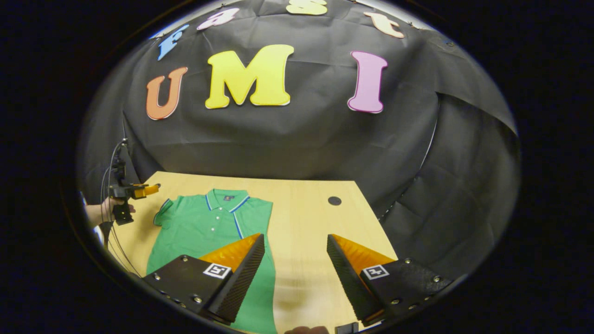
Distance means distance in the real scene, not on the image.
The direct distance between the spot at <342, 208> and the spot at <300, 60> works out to 0.659 meters.
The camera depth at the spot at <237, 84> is 0.450 meters.
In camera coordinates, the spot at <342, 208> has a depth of 0.515 meters.
